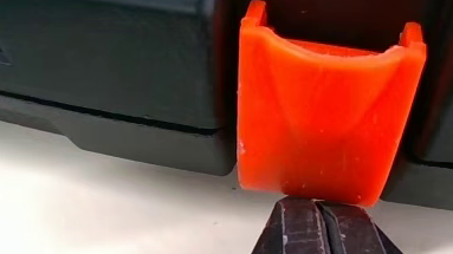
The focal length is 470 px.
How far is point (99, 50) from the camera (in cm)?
6.7
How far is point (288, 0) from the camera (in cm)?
6.6
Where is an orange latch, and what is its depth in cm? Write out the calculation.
Pixel: (327, 112)
Opposite edges: (236, 92), (408, 117)
Size in pixels = sqrt((408 - 236)**2 + (117 - 92)**2) = 174 px
Physical size ~ 2.5 cm
Depth = focal length * physical size / size in pixels = 470 * 2.5 / 174 = 6.8 cm
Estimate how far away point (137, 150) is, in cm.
10.2
